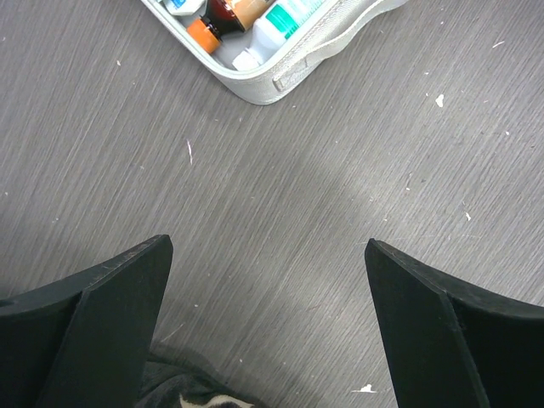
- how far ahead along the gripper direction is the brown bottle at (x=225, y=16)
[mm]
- Approx. 218 mm
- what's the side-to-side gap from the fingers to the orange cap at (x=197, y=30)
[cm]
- Left by 6.3 cm
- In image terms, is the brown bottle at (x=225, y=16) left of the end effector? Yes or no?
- Yes
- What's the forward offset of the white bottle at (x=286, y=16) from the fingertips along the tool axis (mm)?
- Approx. 203 mm
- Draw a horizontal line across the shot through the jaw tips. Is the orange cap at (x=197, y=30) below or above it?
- Above
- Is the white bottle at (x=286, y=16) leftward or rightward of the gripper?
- Right
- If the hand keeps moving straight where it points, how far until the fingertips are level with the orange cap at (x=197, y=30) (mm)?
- Approx. 217 mm
